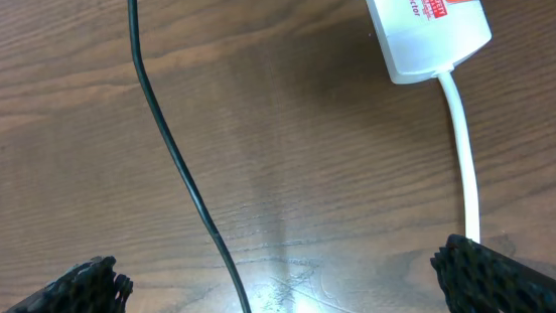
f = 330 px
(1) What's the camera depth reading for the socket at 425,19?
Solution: Relative to the camera, the socket at 425,19 sits at a depth of 219 mm.
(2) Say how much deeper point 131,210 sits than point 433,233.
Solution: Compared with point 433,233, point 131,210 is farther from the lens by 44 mm.
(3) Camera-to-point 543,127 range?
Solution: The depth of point 543,127 is 225 mm.
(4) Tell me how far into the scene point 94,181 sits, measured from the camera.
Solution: Point 94,181 is at a depth of 286 mm.
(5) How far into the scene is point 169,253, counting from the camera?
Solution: Point 169,253 has a depth from the camera of 268 mm.
